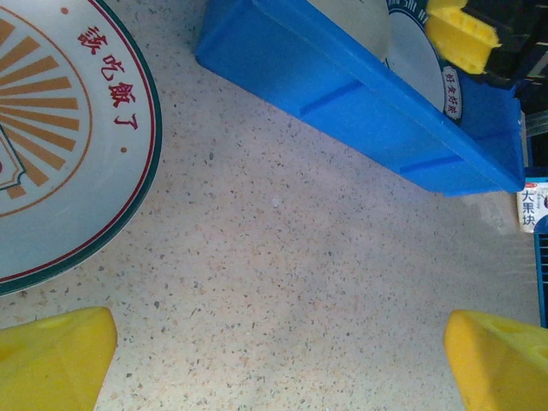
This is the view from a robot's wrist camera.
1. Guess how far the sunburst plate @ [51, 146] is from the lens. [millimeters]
It's about 173 mm away.
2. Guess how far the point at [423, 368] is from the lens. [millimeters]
It's about 361 mm away.
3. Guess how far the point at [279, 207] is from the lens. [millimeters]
It's about 268 mm away.
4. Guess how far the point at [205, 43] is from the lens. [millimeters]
It's about 215 mm away.
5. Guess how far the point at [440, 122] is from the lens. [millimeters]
It's about 246 mm away.
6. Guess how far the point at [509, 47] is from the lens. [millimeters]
It's about 238 mm away.
